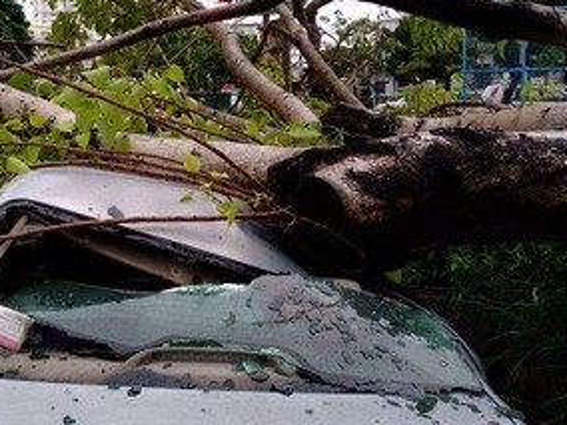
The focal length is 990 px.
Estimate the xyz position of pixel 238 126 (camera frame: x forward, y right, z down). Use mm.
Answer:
(4831, -220, -420)

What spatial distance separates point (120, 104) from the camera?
11.2ft

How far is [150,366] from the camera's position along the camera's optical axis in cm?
234

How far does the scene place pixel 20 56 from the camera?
17.4 ft

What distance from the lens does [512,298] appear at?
15.6ft

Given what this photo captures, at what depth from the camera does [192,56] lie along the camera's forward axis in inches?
461

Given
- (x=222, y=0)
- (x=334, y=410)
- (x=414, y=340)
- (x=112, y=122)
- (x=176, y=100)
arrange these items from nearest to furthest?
(x=334, y=410) → (x=414, y=340) → (x=112, y=122) → (x=176, y=100) → (x=222, y=0)

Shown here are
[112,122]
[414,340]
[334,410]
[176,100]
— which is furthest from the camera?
[176,100]

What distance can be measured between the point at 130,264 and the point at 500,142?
1.31 meters

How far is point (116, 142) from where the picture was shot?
380cm

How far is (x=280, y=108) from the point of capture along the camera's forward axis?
643 cm

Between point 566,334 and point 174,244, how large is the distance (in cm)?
182

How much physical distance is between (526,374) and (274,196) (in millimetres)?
1448

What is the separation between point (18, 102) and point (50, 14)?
19.5 feet

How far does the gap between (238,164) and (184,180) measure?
28 cm

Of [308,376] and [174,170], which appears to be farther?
[174,170]

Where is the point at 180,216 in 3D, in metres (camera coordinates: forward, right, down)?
(3.05, -0.32, 0.01)

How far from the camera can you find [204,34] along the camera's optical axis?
739 cm

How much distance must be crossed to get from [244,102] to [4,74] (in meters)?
3.30

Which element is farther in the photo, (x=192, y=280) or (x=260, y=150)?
(x=260, y=150)

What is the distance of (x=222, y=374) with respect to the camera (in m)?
2.33

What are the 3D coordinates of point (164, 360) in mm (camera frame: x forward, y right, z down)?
(2377, -286, 355)
